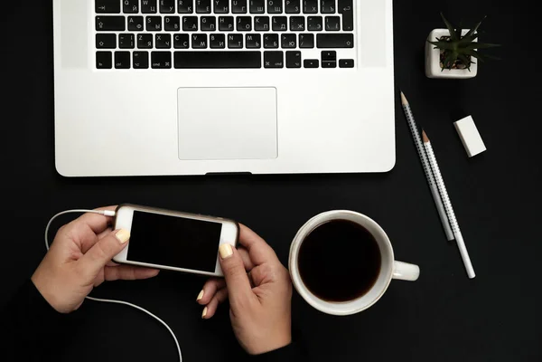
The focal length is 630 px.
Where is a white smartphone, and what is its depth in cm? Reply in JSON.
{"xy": [173, 239], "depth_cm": 64.2}
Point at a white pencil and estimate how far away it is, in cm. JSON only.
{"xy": [426, 166], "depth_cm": 69.6}
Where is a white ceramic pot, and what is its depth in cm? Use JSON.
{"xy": [435, 60], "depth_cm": 68.2}
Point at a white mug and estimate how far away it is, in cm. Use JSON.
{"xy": [385, 265], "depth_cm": 62.0}
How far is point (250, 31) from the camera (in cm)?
65.4
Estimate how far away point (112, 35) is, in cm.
64.6
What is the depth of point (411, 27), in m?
0.703
